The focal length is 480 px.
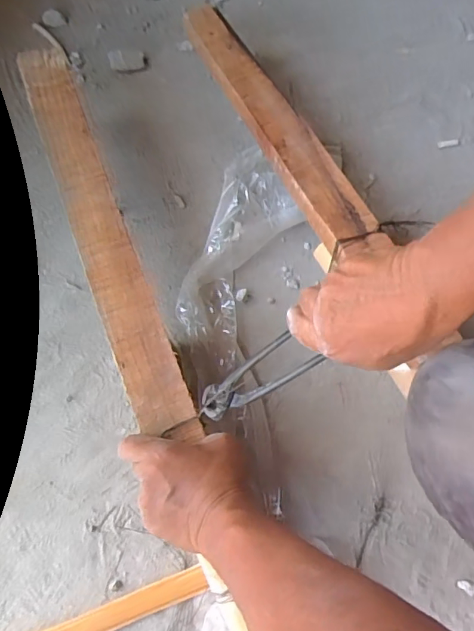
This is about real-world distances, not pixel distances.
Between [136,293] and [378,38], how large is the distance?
550mm

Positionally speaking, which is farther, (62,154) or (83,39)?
(83,39)

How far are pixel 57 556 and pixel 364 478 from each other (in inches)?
13.36

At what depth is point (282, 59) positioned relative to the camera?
2.330 feet

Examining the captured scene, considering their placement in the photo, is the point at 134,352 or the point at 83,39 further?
the point at 83,39

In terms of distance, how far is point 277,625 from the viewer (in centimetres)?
25.5

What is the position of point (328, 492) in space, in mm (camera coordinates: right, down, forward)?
(102, 197, 533)

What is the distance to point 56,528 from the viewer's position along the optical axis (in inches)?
20.14

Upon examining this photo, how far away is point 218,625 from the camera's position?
1.508 ft

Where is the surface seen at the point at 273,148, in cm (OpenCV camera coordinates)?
(4.3, -19.7, 56.3)

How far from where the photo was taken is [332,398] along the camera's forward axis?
554 millimetres

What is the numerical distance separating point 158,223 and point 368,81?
37.4 centimetres

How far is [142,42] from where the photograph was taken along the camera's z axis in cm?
71.7

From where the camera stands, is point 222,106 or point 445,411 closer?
point 445,411

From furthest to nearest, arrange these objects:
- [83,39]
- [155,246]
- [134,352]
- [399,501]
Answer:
[83,39]
[155,246]
[399,501]
[134,352]

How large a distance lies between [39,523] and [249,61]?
594 millimetres

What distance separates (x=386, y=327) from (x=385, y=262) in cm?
4.5

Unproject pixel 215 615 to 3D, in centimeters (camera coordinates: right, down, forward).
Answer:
(-2.1, 29.5, 47.2)

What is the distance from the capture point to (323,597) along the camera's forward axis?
24.9 cm

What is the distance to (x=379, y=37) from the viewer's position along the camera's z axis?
719 mm

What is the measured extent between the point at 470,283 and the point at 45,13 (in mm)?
736

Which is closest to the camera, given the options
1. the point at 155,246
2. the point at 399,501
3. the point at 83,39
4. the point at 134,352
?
the point at 134,352

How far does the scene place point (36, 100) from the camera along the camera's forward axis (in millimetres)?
557
